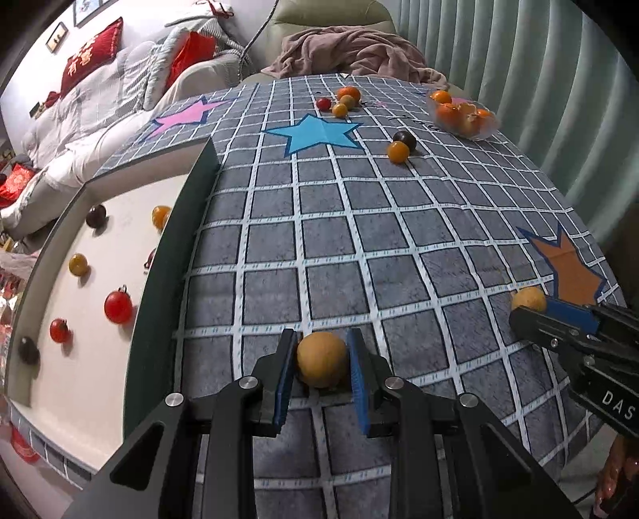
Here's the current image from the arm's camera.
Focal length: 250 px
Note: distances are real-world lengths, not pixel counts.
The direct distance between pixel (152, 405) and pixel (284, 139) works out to 28.3 centimeters.
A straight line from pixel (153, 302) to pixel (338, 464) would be 12.7 centimeters long.
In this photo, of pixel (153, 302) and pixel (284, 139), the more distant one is pixel (284, 139).
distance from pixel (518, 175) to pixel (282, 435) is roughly 38.5 centimeters
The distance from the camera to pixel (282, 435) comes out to 9.9 centimeters.
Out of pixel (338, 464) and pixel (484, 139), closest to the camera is pixel (338, 464).
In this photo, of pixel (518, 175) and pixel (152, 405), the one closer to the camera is pixel (152, 405).
